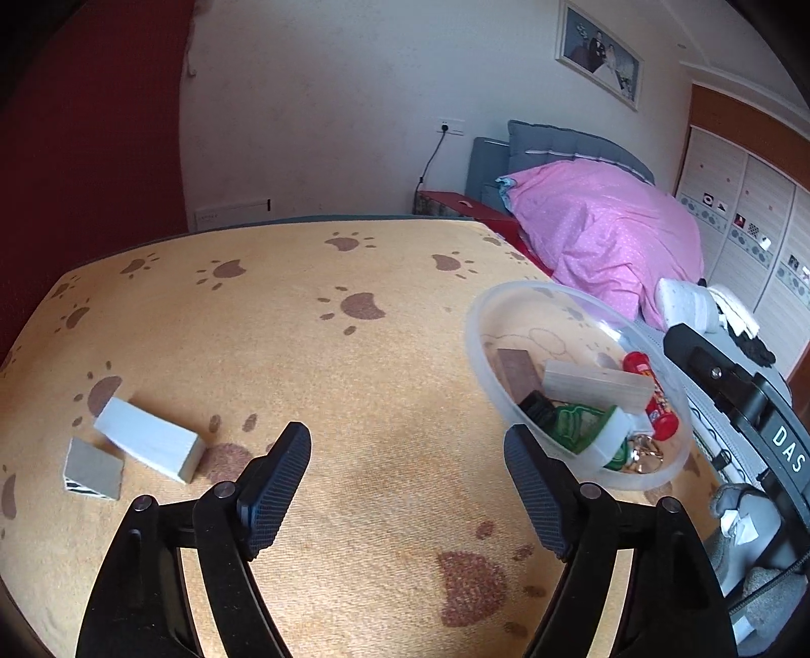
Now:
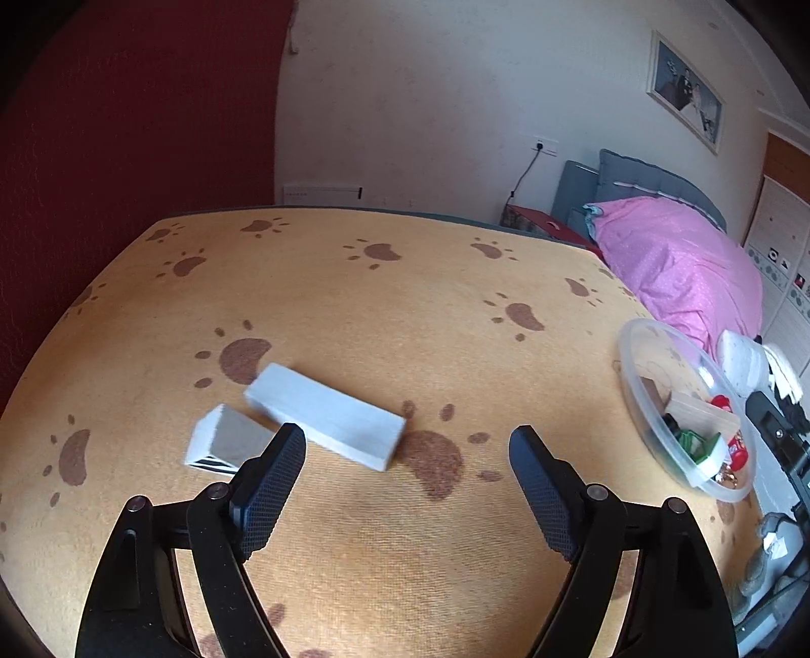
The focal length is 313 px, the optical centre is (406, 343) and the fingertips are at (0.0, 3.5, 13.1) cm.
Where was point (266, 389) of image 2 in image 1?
[104, 421]
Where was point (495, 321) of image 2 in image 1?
[324, 318]
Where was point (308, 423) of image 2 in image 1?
[132, 447]
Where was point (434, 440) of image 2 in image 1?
[234, 451]
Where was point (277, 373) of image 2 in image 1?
[113, 406]
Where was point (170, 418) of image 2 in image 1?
[58, 454]
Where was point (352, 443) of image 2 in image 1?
[155, 460]
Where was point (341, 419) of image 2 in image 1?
[151, 440]
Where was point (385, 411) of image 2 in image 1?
[182, 428]
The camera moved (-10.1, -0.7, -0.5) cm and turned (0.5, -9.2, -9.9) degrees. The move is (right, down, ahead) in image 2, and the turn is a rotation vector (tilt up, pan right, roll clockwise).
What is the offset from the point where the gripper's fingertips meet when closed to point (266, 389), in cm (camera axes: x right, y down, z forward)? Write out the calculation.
Match in image 1: (104, 421)
Lens distortion: too large to triangulate
Depth ≈ 16.3 cm
Right of the camera ≈ -7.9 cm
Down from the camera ≈ 2.6 cm
Offset = (right, down, depth) - fingertips = (-7.9, 2.6, 16.3) - (0.0, 3.5, 13.1) = (-7.9, -0.9, 3.2) cm
Between the fingers? no
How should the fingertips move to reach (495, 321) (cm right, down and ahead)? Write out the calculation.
Match in image 1: (324, 318)
Lens distortion: small
Corrected for the turn = (324, 318) rotated by (-0.5, 9.2, 9.9) degrees = (381, 312)
Parallax in x = 381 - 495 = -114 px
Pixels from centre = 381 - 406 = -25 px
Depth = (focal length × move right - pixels from centre × move ahead) / parallax = (313 × (-10.1) - (-25) × (-0.5)) / (-114) = (-3161.3 - 12.5) / (-114) = -3173.8 / (-114) = 27.8 cm
Right of the camera ≈ 8.2 cm
Down from the camera ≈ -2.0 cm
Offset = (right, down, depth) - fingertips = (8.2, -2.0, 27.8) - (0.0, 3.5, 13.1) = (8.2, -5.5, 14.7) cm
Between the fingers? no
